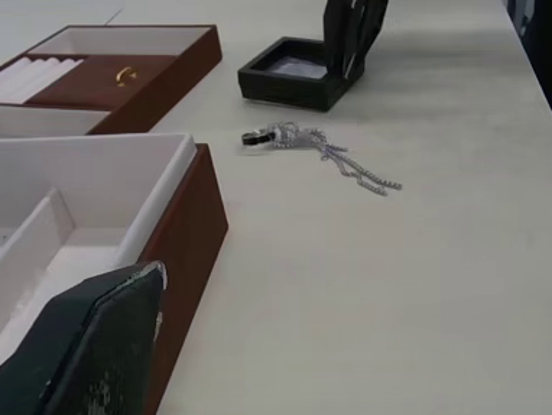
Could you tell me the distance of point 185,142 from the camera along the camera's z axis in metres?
0.254

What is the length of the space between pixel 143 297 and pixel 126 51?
445 mm

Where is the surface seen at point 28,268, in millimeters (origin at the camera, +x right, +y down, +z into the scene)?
(-113, 28, 267)

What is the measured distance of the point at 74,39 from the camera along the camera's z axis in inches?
20.21

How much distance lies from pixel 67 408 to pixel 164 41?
1.500ft

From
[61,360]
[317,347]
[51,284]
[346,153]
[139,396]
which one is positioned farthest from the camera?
[346,153]

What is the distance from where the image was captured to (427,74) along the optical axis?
0.402 metres

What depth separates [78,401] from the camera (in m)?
0.065

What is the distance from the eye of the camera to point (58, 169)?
0.281 m

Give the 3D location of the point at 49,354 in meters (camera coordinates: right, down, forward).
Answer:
(-0.025, 0.017, 0.065)

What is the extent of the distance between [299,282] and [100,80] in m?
0.235

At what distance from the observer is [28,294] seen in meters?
0.264

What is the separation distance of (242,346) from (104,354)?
162 millimetres

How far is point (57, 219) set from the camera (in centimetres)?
28.8

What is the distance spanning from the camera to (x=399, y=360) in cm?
21.1

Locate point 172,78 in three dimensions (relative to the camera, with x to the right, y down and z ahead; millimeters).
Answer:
(-73, -92, 417)

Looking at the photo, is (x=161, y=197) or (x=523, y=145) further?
(x=523, y=145)

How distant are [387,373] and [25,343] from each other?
163 mm

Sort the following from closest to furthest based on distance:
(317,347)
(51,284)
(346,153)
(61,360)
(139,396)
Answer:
(61,360) → (139,396) → (317,347) → (51,284) → (346,153)

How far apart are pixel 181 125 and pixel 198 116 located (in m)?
0.014

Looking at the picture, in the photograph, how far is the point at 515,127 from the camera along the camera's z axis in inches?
12.97

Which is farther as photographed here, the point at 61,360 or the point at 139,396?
the point at 139,396

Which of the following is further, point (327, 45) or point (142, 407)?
point (327, 45)
